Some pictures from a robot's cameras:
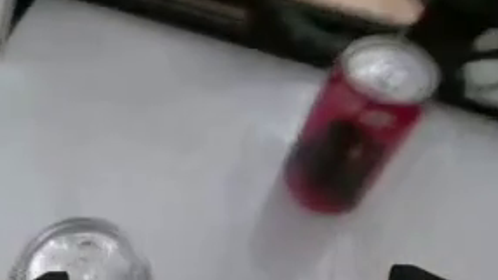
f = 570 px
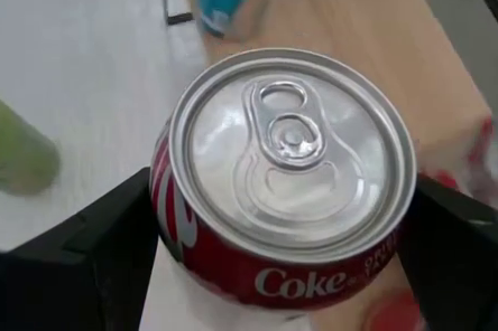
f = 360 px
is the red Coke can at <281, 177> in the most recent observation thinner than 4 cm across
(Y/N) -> N
